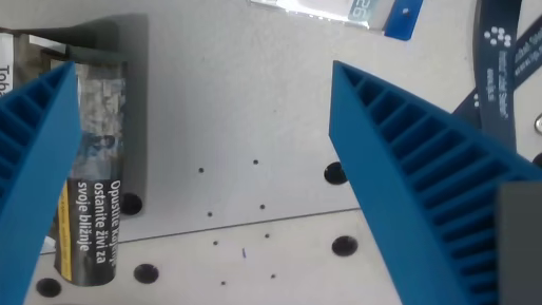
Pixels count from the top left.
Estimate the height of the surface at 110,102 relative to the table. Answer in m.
0.032 m.
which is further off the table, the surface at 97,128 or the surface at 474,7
The surface at 97,128.
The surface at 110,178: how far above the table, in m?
0.036 m.
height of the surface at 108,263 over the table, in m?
0.042 m.
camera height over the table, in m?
0.351 m.
